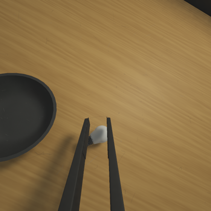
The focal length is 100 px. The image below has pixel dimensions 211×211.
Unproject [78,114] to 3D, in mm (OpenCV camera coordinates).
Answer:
(-35, 12, 132)

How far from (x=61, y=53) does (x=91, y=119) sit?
0.113 m

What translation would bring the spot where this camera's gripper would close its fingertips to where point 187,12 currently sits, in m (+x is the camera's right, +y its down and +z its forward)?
(0.248, -0.287, 0.189)

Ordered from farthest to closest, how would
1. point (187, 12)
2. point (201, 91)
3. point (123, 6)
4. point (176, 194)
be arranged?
point (187, 12) > point (123, 6) > point (201, 91) > point (176, 194)

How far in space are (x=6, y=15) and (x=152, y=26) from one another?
0.904 feet

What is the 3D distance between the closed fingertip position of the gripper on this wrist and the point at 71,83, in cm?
7.2

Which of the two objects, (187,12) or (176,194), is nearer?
(176,194)

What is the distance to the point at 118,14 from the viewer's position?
0.221 m

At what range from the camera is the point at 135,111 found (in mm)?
152

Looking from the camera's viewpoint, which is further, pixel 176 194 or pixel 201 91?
pixel 201 91

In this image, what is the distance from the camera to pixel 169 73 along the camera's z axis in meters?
0.195

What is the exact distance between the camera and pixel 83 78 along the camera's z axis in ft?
0.495

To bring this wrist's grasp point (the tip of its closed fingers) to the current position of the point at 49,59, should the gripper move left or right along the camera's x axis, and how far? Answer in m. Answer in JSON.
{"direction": "left", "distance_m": 0.074}

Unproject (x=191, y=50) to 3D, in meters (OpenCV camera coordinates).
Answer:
(0.199, -0.128, 0.236)

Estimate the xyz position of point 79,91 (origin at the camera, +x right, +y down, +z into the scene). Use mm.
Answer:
(-36, -20, 143)

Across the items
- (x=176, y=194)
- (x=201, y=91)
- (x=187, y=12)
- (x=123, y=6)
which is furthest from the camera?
(x=187, y=12)

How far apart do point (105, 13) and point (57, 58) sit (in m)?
0.153

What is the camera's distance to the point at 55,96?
0.437ft

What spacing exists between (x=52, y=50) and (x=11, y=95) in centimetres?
8.6

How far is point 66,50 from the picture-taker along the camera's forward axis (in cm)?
16.0

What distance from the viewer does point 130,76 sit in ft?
0.563

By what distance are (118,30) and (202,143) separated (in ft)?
0.814

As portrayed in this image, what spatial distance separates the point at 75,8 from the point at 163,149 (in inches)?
11.48

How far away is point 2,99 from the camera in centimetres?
11.3

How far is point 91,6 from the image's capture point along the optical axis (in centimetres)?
20.8

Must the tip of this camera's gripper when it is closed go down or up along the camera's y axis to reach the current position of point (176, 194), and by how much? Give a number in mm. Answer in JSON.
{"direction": "down", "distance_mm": 95}
